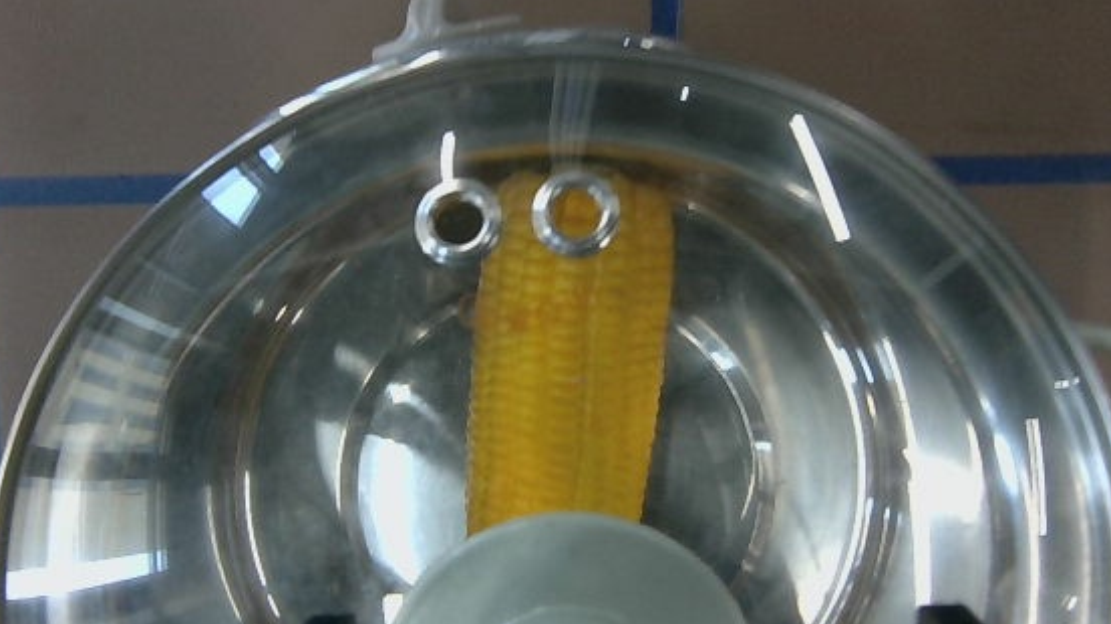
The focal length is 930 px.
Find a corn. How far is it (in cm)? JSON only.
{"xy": [570, 331], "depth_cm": 23.2}
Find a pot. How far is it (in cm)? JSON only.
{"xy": [884, 437], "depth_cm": 25.7}
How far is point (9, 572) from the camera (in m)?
0.192
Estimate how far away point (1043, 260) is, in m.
0.324
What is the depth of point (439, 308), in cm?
27.6
